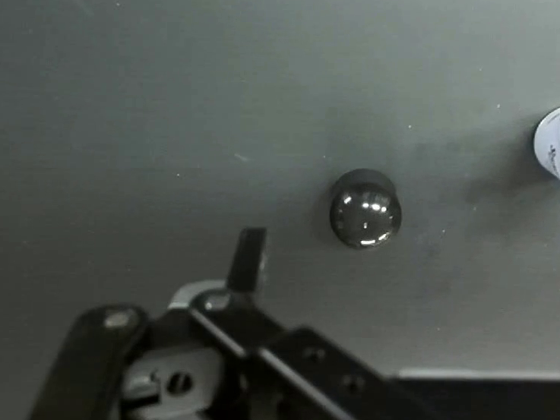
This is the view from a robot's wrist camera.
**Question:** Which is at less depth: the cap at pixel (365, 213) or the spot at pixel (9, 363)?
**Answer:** the cap at pixel (365, 213)

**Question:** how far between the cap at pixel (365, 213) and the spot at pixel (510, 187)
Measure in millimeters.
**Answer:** 123 mm

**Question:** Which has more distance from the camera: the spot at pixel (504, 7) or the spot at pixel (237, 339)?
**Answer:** the spot at pixel (504, 7)

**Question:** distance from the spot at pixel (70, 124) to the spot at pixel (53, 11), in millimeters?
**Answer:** 84 mm

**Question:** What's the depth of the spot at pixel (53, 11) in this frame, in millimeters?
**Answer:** 411 mm

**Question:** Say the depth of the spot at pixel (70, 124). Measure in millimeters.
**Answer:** 438 mm

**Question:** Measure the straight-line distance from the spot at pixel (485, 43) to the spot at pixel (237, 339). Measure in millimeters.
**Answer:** 350 mm

